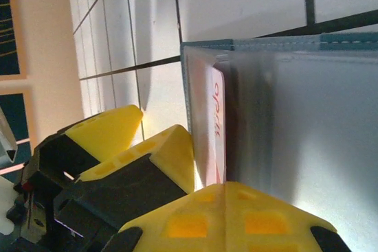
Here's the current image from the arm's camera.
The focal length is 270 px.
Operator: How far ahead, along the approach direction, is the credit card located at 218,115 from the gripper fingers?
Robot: 0.033m
